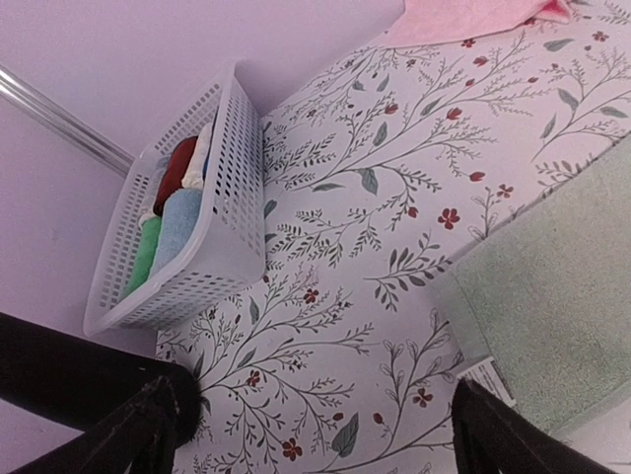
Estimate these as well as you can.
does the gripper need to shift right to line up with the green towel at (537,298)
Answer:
Yes.
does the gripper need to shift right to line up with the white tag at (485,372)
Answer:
Yes.
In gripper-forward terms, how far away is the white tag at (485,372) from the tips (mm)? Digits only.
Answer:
53
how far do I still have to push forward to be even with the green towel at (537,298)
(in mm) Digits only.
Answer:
70
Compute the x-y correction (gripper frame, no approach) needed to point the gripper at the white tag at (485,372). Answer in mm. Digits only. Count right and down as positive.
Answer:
[99, 57]
